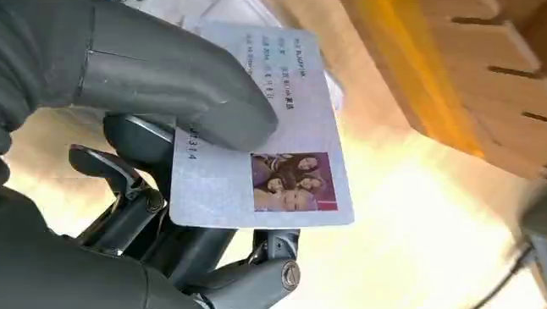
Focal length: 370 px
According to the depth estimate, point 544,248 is 417 millimeters from the camera.
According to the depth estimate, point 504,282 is 444 millimeters from the camera.
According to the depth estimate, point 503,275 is 458 millimeters from the camera.
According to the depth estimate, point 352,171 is 281 millimeters from the camera.
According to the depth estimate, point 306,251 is 284 millimeters from the camera.
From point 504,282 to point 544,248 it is 61 millimeters.
